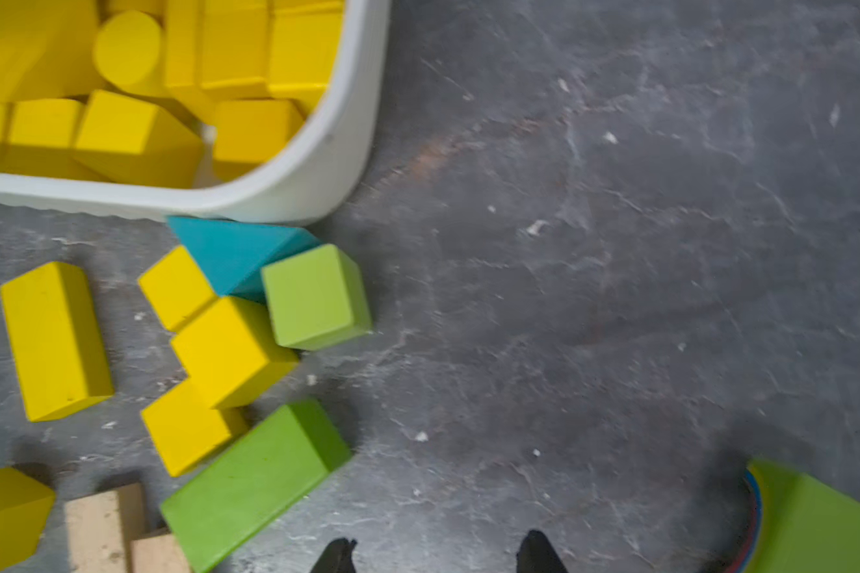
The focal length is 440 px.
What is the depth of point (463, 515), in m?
0.178
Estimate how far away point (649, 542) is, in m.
0.169
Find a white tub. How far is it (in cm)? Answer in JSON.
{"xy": [283, 189], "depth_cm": 14.3}
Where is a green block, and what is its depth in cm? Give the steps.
Position in the image: (287, 455)
Endpoints: (226, 449), (278, 515)
Size in the image = √((278 − 226)² + (515 − 449)²) = 84 px
Real size ≈ 3.0 cm
Depth = focal length × real size ÷ size in the image = 440 × 3.0 ÷ 84 = 15.7 cm
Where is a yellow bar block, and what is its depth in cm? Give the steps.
Position in the image: (49, 308)
Endpoints: (39, 267), (72, 413)
Size in the image = √((72 − 39)² + (413 − 267)²) = 150 px
Real size ≈ 6.3 cm
Depth = focal length × real size ÷ size in the image = 440 × 6.3 ÷ 150 = 18.5 cm
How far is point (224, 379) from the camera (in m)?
0.164
